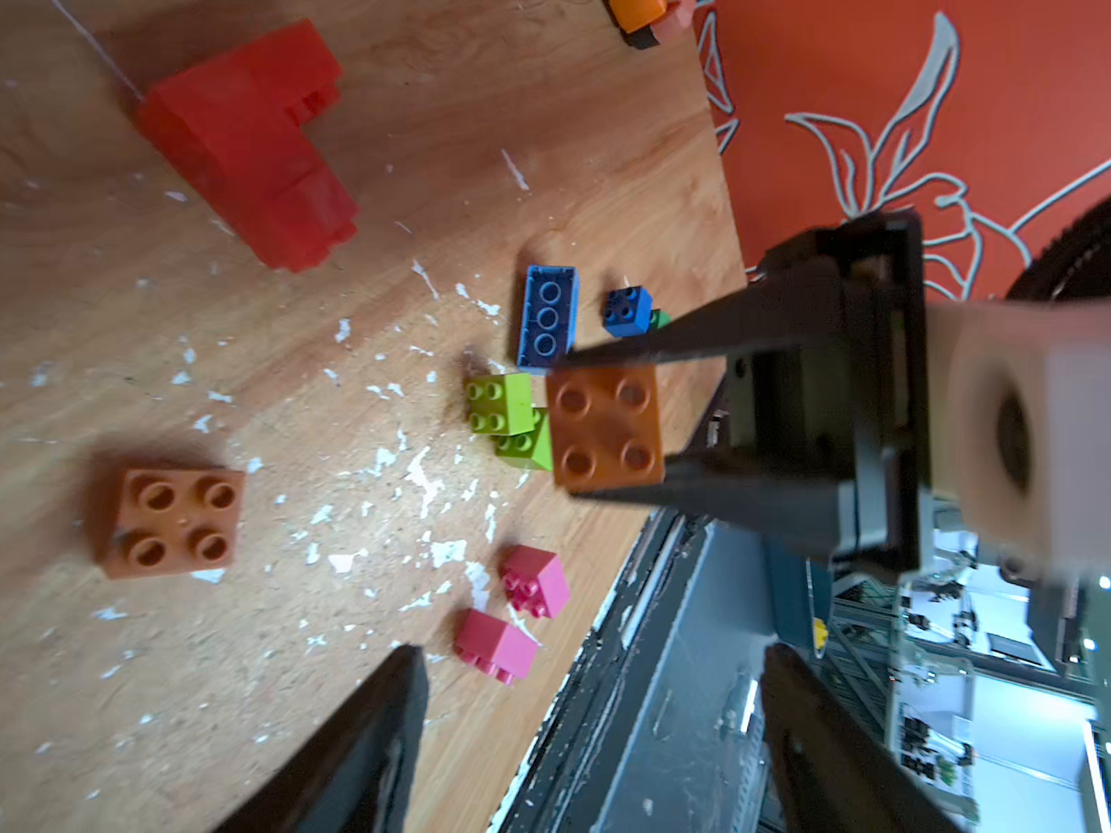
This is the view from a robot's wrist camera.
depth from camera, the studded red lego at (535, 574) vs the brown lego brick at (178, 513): farther
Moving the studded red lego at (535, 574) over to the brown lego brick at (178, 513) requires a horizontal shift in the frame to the left.
